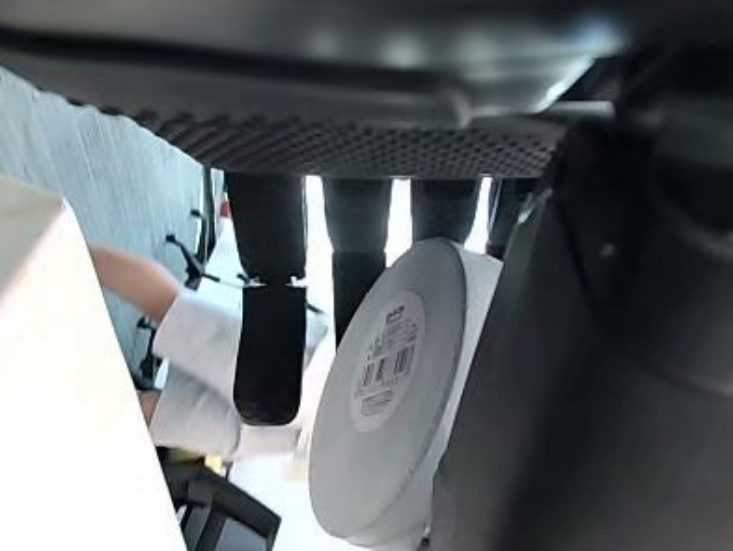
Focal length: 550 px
**Question:** what depth is the spot at column 383, row 434 at
In millimetres, please.
**Answer:** 99 millimetres

**Question:** Hey, which is nearer the camera, the spot at column 603, row 62 or the spot at column 381, row 350?
**Answer:** the spot at column 603, row 62

**Question:** Depth to the spot at column 691, row 204, please. In millimetres, please.
**Answer:** 43 millimetres

**Question:** What's the depth of the spot at column 267, row 395 in this frame? In millimetres, please.
**Answer:** 150 millimetres

**Question:** between the spot at column 345, row 499 and the spot at column 504, row 406 which is further from camera
**Answer:** the spot at column 345, row 499

**Question:** In three-dimensional space, how far apart are the spot at column 267, row 395 and the spot at column 381, row 350? In millimetres, please.
**Answer:** 49 millimetres

